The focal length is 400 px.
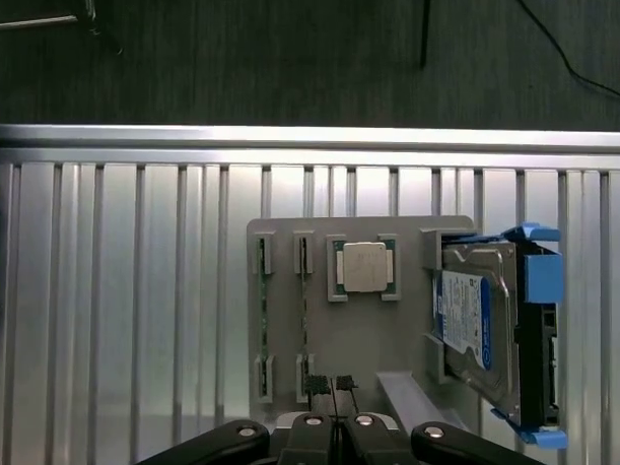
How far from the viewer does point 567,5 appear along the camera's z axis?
128.7cm

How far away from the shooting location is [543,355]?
0.21 m

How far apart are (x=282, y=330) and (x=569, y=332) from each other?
0.882ft

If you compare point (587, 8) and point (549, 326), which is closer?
point (549, 326)

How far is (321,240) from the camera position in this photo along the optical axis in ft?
1.20

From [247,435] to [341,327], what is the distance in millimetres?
269

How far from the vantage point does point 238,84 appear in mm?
1242

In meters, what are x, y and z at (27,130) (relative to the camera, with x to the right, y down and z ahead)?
(-0.268, -0.097, 0.378)

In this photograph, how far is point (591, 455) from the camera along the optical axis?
0.36 m

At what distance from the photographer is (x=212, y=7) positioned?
126.3 centimetres

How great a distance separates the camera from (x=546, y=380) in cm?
21.5

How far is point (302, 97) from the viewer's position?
1.24 meters

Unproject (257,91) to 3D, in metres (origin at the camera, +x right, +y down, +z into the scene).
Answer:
(-0.163, -0.435, 1.241)

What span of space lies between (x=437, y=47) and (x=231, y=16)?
25.87 inches

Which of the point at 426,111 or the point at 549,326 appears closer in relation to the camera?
the point at 549,326

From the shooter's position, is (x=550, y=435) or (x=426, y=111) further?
(x=426, y=111)

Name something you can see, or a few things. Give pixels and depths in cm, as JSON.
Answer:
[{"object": "hard drive", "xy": [475, 326], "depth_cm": 26.7}, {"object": "gray fixture", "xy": [342, 345], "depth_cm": 36.1}, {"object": "processor chip", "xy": [362, 267], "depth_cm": 35.1}]

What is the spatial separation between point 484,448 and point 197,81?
4.335ft
